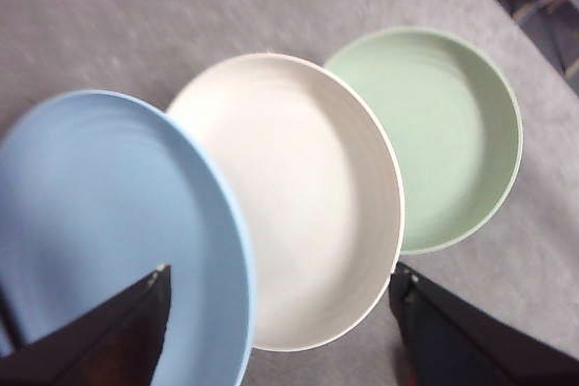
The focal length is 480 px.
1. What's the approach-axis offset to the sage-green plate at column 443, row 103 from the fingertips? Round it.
31 centimetres
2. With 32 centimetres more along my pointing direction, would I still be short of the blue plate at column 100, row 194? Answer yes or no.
No
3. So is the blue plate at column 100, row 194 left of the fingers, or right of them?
Left
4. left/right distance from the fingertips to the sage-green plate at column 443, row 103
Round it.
Right by 14 centimetres
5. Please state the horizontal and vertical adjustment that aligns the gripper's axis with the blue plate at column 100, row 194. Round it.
Left by 11 centimetres, down by 3 centimetres
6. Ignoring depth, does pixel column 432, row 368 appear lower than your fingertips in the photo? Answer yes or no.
Yes
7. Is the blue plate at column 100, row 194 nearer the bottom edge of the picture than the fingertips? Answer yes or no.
No
